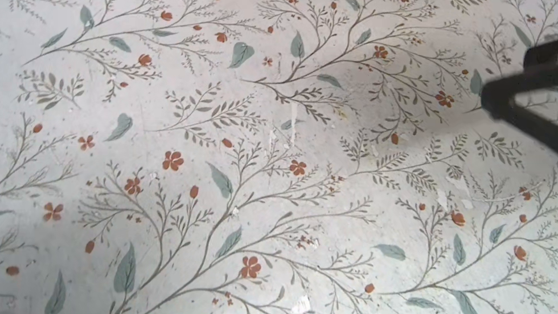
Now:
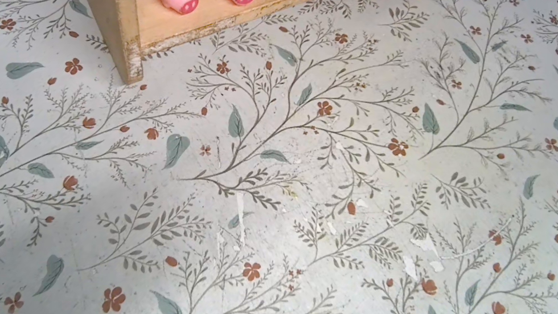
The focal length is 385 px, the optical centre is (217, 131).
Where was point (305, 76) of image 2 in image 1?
[366, 21]
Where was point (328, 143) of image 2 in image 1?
[380, 81]
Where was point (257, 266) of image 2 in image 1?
[303, 165]
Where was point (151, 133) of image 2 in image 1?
[220, 36]
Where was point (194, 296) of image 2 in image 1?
[244, 175]
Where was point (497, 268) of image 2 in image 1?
[523, 219]
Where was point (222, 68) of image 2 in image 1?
out of view
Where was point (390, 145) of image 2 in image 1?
[437, 95]
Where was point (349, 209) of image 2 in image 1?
[392, 139]
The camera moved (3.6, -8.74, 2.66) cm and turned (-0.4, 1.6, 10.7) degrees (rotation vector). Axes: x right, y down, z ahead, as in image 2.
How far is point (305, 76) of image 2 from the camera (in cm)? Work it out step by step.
Match in image 1: (366, 21)
Lens distortion: small, but non-square pixels can throw off triangulation
Depth by eye: about 38.9 cm
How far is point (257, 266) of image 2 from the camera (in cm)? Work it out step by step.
Match in image 1: (303, 165)
Lens distortion: small, but non-square pixels can throw off triangulation
Depth by eye: about 30.1 cm
